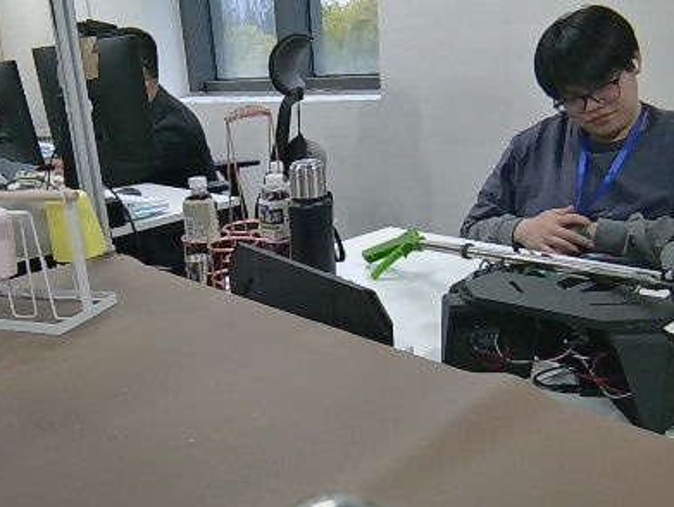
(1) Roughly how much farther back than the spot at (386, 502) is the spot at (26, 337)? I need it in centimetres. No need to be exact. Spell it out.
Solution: forty-one centimetres
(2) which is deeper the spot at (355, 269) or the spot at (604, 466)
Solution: the spot at (355, 269)
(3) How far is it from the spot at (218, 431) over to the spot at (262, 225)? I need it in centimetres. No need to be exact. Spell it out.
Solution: sixty-nine centimetres
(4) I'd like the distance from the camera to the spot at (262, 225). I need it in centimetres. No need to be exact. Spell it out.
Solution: one hundred thirty-seven centimetres
